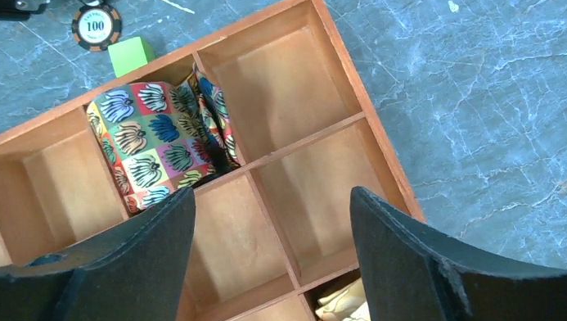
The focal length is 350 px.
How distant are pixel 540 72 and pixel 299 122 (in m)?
0.185

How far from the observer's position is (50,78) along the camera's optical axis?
276 mm

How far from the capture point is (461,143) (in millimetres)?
267

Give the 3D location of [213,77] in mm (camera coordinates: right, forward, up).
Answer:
(-50, 249, 59)

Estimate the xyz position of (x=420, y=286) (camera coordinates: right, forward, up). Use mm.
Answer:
(30, 78, -27)

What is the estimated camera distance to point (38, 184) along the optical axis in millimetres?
273

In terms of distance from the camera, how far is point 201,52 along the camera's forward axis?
0.750 ft

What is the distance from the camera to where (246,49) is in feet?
0.854

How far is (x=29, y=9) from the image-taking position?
0.227 metres

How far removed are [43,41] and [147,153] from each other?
170mm

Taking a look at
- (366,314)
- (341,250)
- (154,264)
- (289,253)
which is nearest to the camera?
(154,264)

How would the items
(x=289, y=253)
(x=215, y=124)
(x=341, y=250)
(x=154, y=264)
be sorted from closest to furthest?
(x=154, y=264), (x=215, y=124), (x=289, y=253), (x=341, y=250)

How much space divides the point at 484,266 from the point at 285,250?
0.164 meters

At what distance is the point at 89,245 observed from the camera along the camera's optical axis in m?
0.085

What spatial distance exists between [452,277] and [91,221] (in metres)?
0.277

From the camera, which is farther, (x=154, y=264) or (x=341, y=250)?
(x=341, y=250)

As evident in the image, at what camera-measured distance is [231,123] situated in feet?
0.711

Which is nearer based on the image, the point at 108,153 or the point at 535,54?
the point at 108,153

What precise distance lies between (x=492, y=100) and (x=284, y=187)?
0.558 ft

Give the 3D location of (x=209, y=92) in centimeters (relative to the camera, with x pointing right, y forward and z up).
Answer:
(-4.5, 20.9, 4.0)

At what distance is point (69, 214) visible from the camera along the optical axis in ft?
0.897

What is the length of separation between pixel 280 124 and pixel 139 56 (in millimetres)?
113

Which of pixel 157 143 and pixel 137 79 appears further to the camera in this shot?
pixel 137 79
